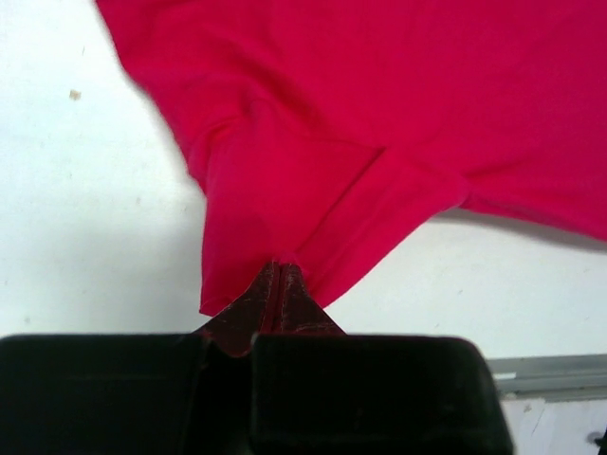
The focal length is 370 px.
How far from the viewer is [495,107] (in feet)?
0.905

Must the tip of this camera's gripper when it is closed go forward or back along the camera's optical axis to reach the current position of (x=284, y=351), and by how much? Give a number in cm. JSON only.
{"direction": "back", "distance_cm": 11.6}

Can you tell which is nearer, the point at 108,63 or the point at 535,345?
the point at 108,63

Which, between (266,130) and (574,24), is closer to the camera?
(266,130)

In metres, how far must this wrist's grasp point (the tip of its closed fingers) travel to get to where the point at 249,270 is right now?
0.061

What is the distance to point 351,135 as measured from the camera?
258mm

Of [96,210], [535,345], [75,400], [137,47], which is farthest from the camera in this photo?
[535,345]

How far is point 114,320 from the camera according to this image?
0.282 m

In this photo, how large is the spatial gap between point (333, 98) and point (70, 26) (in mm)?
177

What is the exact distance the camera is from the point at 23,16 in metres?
0.232

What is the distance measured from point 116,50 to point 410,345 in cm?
28.0

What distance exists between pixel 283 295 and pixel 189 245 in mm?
191

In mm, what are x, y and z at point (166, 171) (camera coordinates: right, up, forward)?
(-94, 43, 268)

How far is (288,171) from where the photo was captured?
0.776 ft

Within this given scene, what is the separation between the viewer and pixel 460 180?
0.873 feet

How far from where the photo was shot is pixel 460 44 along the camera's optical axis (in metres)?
0.263

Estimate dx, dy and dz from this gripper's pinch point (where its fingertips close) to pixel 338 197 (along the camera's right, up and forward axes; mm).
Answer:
(33, 39, 102)

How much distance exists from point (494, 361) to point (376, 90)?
0.284 metres

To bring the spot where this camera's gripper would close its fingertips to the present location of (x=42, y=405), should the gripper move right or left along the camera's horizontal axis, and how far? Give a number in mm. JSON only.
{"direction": "left", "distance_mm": 16}

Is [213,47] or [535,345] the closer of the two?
[213,47]

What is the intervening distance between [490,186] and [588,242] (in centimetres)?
16.8

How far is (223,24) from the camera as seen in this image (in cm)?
23.3

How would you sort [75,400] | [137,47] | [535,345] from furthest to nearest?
[535,345] > [137,47] > [75,400]

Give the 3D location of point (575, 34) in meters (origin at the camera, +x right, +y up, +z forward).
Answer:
(0.206, 0.145, 0.272)

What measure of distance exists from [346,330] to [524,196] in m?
0.176

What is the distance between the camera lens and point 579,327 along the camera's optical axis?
1.234ft

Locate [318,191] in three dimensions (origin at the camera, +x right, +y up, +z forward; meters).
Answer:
(0.014, 0.026, 0.244)
